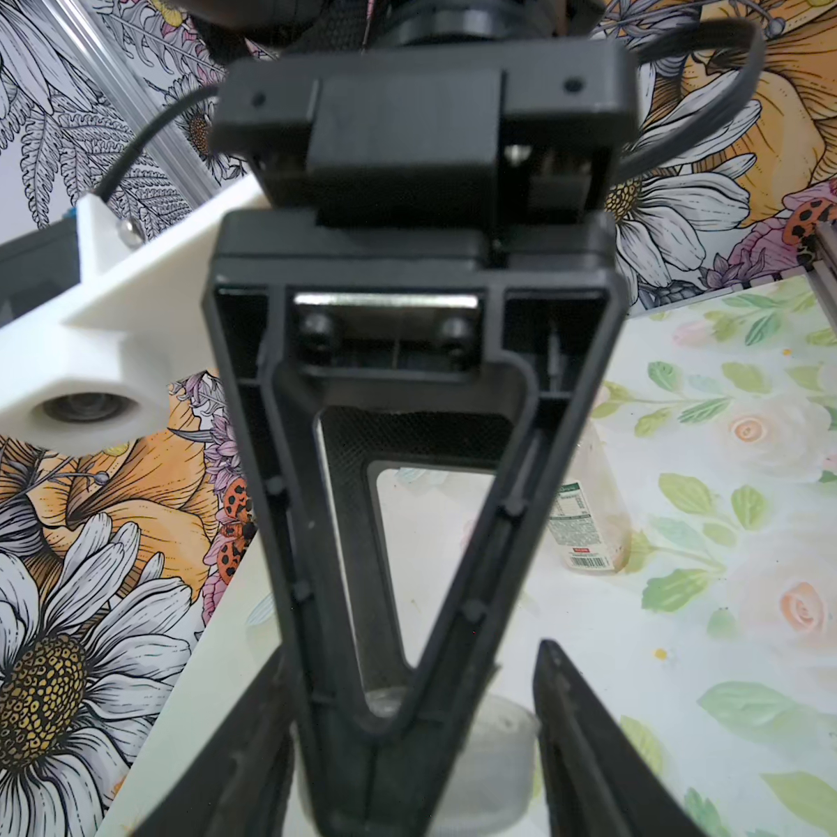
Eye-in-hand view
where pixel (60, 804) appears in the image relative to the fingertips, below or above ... below
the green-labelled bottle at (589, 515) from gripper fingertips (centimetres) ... 27.7
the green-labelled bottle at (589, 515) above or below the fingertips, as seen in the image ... above
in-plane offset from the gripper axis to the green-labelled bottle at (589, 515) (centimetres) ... right: 12.2, then down: 13.4
